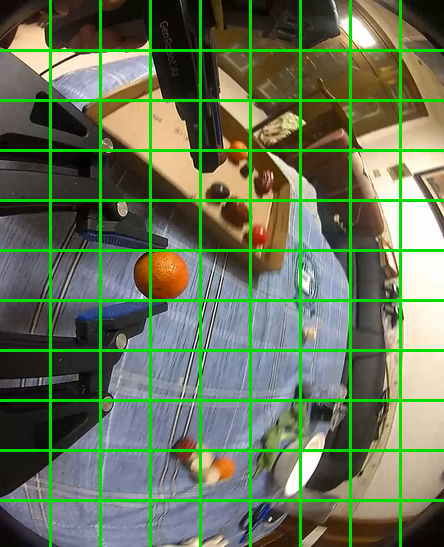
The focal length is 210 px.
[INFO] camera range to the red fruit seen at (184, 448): 0.156 m
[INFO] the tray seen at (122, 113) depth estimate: 0.180 m
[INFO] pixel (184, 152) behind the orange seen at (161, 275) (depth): 0.126 m
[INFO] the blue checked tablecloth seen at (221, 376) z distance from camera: 0.221 m
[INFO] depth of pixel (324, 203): 1.338 m
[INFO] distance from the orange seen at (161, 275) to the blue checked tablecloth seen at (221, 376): 0.168 m
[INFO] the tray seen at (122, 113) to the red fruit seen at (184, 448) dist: 0.378 m
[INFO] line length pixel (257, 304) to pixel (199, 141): 0.218 m
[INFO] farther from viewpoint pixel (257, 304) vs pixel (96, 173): pixel (257, 304)
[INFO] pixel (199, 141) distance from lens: 0.125 m
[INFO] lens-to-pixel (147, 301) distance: 0.111 m
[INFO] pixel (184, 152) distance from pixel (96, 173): 0.202 m
